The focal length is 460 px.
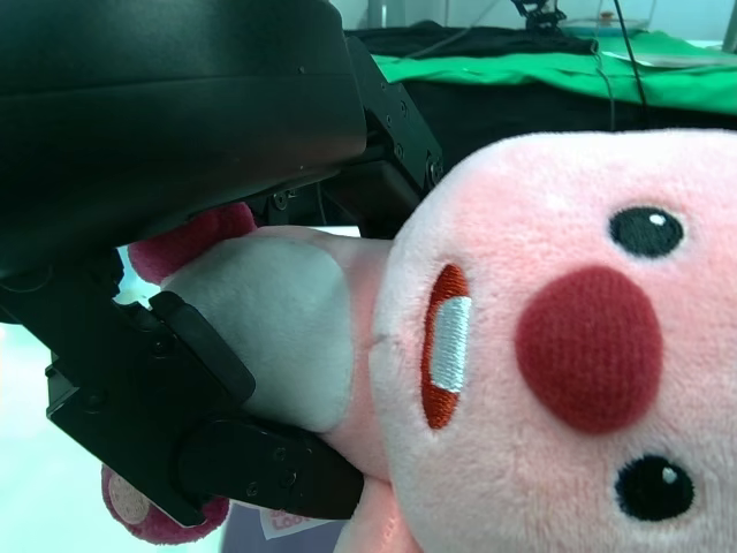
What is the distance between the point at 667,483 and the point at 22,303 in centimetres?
9.2

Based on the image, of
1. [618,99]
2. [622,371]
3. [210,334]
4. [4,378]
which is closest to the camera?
[622,371]

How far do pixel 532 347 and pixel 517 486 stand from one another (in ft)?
0.061

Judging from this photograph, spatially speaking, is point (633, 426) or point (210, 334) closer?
point (633, 426)

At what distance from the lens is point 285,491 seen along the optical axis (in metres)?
0.089

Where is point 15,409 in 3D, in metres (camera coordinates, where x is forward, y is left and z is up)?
(0.255, 0.203, -0.075)

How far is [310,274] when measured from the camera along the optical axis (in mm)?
92

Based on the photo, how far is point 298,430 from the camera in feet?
0.302

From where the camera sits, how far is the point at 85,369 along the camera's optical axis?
73 mm

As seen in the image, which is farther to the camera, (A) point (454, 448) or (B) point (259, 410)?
(B) point (259, 410)

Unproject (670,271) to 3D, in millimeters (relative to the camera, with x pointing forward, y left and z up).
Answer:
(58, -38, 1)

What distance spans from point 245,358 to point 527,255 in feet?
0.185

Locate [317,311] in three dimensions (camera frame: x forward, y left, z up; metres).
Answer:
(0.088, 0.011, -0.007)

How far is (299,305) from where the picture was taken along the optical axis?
89mm

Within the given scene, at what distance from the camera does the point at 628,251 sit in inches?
2.39

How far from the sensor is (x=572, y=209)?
65 millimetres

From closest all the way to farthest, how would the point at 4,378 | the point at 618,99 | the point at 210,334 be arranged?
the point at 210,334
the point at 4,378
the point at 618,99

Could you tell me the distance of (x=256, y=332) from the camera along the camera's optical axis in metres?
0.090

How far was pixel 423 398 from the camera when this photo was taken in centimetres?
7.1

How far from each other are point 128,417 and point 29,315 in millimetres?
23

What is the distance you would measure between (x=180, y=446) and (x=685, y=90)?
0.831 metres

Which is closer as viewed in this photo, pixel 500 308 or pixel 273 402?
pixel 500 308
